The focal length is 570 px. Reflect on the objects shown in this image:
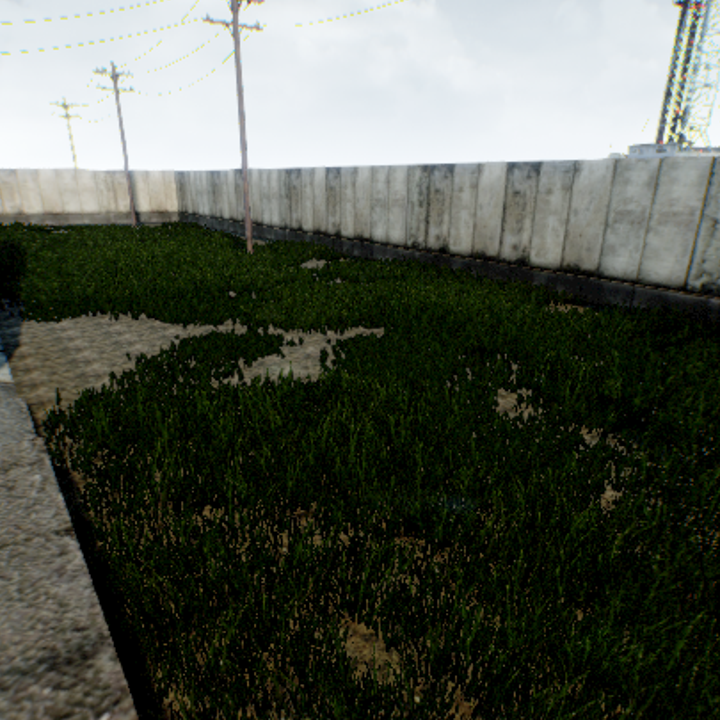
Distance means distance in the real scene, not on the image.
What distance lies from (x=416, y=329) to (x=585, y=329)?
394 centimetres

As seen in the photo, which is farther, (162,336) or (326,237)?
(326,237)

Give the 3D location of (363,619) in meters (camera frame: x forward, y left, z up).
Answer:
(4.20, -0.03, -2.02)

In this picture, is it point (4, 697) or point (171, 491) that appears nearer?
point (4, 697)

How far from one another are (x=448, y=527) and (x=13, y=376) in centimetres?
857

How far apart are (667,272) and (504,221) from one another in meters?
5.61

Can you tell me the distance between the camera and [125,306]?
14.6 metres

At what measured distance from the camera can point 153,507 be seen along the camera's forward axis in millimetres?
5482

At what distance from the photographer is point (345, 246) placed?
26466 mm

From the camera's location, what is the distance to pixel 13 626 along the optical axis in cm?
328

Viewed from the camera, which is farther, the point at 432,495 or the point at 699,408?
the point at 699,408

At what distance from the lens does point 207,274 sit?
18141mm

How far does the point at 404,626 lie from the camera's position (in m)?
3.94

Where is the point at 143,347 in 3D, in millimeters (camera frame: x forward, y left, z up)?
(11865, 4497, 200)

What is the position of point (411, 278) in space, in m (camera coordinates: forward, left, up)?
(19.04, -1.68, 2.56)

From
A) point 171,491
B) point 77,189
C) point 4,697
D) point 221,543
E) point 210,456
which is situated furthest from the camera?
point 77,189

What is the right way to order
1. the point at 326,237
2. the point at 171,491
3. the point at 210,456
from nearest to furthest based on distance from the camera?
the point at 171,491 < the point at 210,456 < the point at 326,237

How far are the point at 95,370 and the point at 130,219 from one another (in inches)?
1487

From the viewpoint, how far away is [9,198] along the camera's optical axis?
39903 mm

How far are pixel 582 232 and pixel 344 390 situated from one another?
10.9m

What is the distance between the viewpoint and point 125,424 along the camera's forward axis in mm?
7181

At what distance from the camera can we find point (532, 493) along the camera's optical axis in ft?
17.6

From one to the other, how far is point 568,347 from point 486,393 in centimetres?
310
